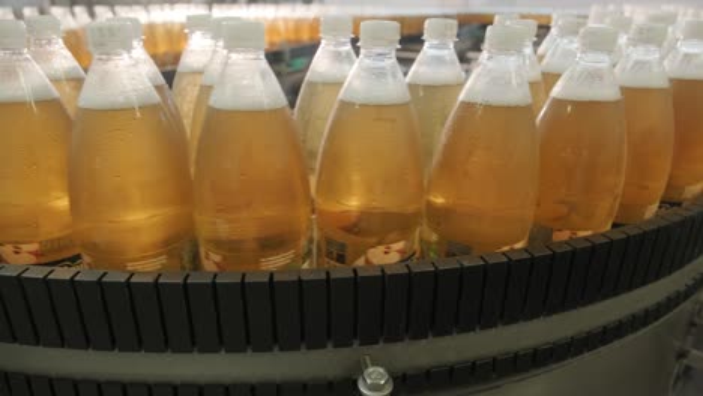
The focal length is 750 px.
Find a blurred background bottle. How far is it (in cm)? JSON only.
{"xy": [208, 86], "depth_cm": 64.9}
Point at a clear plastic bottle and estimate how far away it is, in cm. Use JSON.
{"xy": [250, 165], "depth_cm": 54.5}
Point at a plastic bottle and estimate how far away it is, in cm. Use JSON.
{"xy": [126, 165], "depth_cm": 53.1}
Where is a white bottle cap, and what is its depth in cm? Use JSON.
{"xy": [110, 36], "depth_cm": 50.5}
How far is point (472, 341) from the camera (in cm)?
52.6
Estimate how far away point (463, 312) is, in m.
0.52
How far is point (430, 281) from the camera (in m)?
0.50
